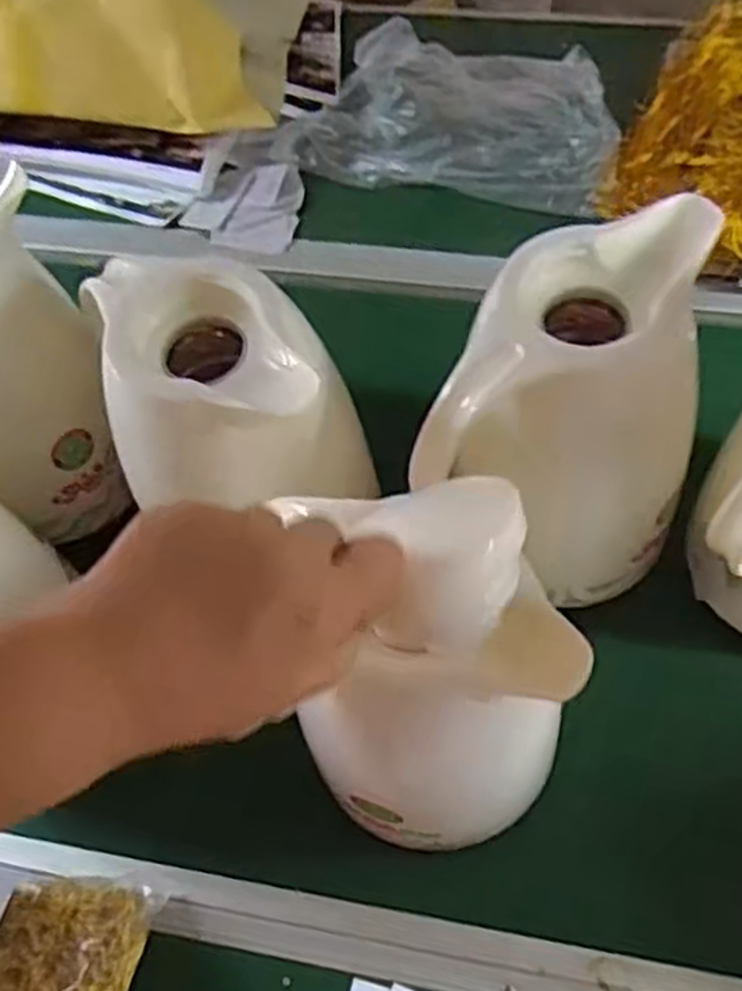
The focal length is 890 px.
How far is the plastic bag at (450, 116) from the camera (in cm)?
79.3
